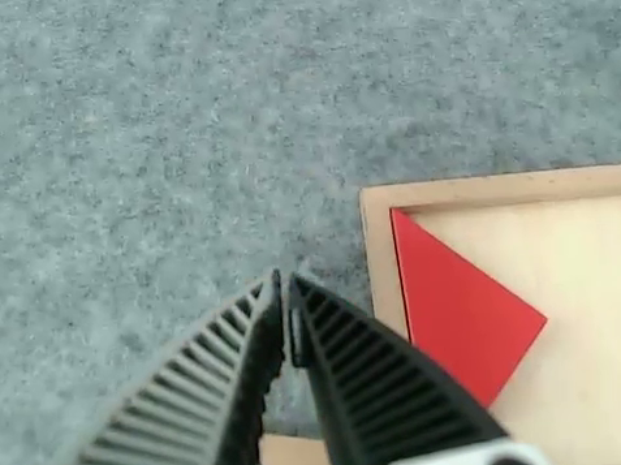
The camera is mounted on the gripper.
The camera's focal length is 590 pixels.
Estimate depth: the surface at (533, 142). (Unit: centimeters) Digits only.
21.0
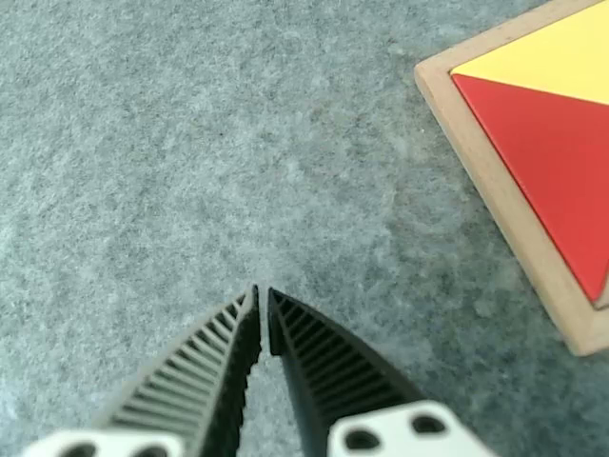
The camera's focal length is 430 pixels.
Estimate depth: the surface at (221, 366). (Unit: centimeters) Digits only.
9.2
